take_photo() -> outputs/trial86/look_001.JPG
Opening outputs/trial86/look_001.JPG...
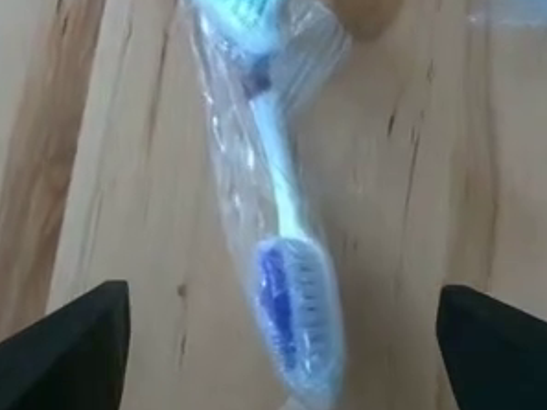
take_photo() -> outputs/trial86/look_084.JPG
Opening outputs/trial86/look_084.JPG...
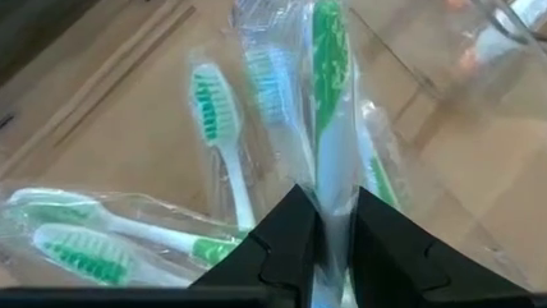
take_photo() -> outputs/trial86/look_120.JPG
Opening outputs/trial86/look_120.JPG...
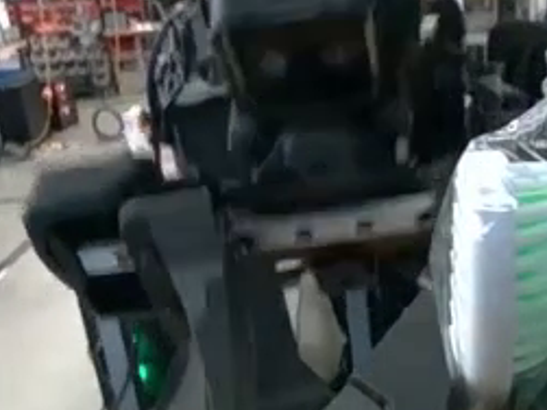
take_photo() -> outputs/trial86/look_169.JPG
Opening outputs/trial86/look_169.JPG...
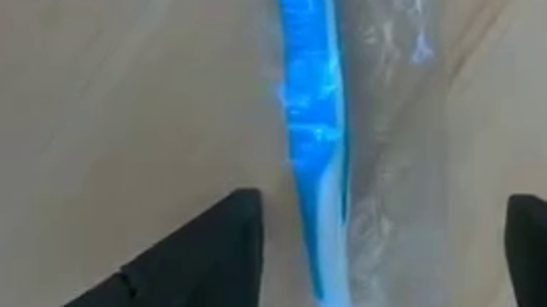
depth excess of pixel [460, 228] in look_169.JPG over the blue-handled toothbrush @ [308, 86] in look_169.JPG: 0.021 metres.
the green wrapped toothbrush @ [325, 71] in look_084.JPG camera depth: 0.100 metres.
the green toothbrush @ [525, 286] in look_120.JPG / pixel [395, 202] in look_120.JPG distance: 0.164 metres.
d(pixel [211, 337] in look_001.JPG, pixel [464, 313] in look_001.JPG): 0.055 metres.
